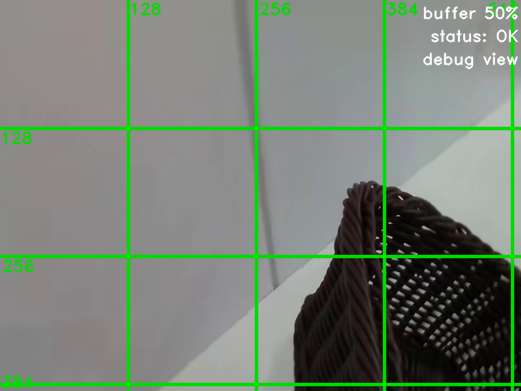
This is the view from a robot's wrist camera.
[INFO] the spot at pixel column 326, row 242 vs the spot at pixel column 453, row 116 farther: the spot at pixel column 453, row 116
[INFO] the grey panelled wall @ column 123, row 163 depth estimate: 34.2cm
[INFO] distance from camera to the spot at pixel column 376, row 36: 48.9cm
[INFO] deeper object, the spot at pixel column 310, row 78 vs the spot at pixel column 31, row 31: the spot at pixel column 310, row 78
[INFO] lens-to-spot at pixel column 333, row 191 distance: 55.7cm
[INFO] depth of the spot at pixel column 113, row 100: 31.9cm
